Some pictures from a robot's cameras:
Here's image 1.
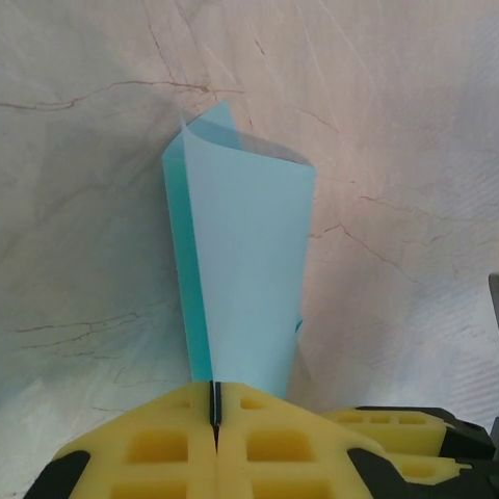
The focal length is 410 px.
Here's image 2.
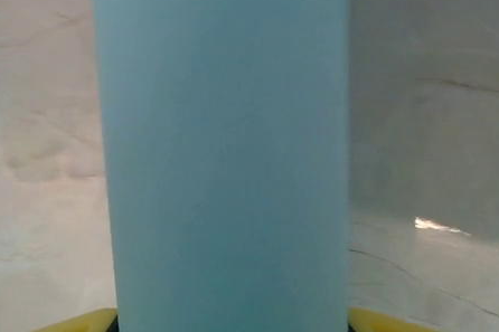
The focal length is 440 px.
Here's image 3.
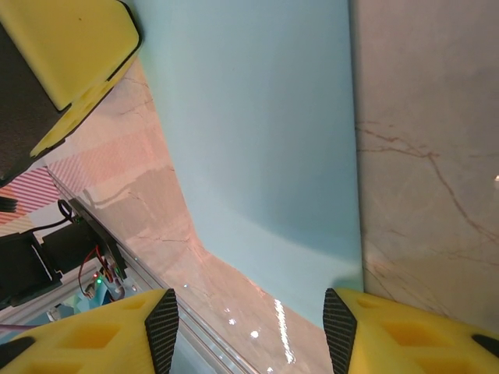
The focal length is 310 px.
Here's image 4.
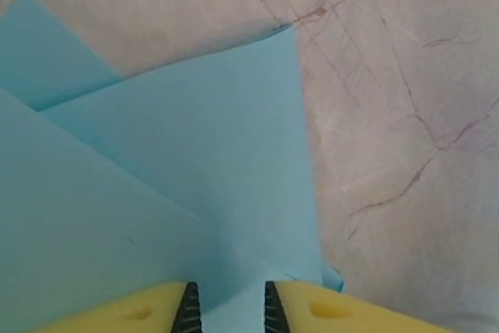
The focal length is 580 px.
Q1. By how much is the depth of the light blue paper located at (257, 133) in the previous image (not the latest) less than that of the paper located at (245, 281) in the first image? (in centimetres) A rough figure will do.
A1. 4

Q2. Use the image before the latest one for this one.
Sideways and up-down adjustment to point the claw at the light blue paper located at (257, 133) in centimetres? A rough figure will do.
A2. 0 right; 5 up

